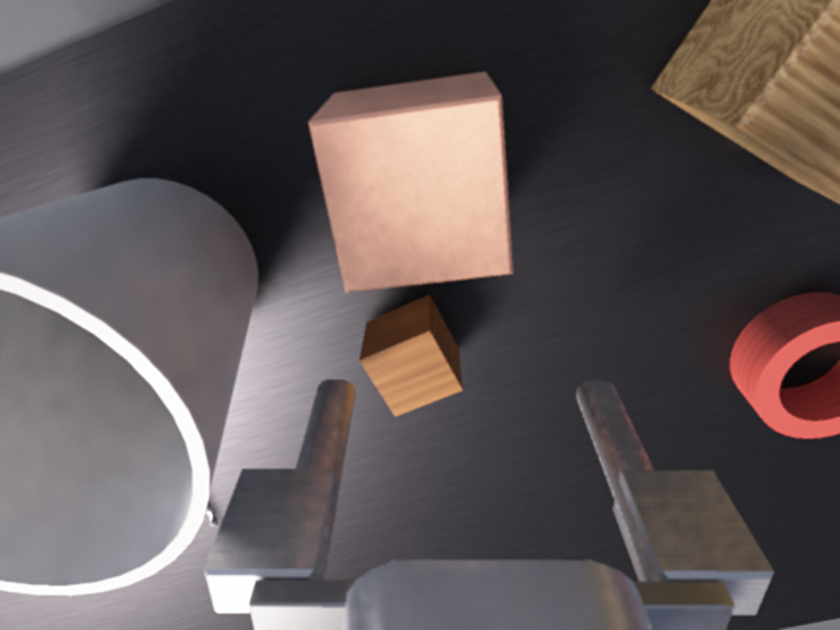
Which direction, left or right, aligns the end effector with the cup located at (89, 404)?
Left.
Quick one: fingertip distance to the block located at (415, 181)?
6.9 centimetres.
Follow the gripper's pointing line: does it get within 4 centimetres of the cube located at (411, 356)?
Yes.
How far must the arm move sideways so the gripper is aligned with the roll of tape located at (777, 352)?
10.0 centimetres to the right.
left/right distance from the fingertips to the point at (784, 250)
10.4 centimetres to the right.
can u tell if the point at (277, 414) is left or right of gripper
Left.
